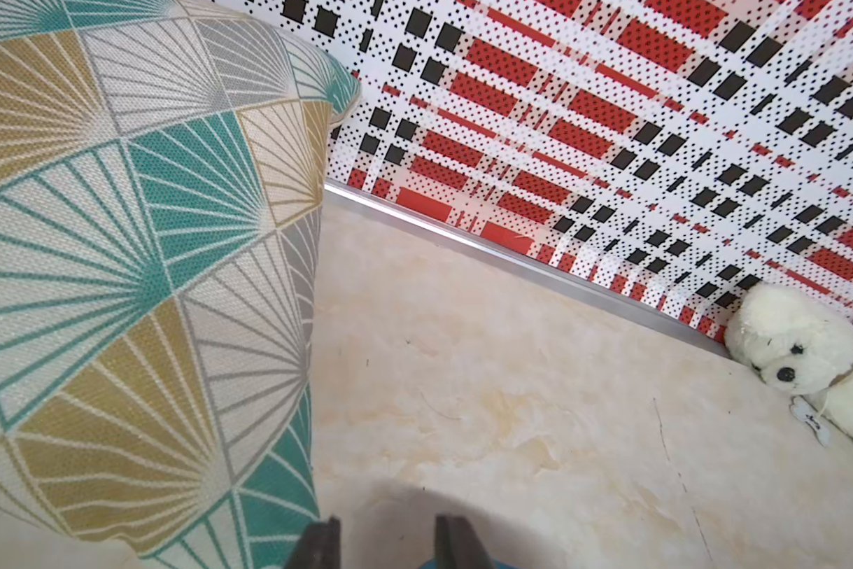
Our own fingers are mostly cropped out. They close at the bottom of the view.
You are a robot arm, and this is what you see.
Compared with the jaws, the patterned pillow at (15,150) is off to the left.
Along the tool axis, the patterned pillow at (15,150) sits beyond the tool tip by 12.6 cm.
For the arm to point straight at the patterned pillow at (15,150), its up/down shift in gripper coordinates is 4.5 cm up.
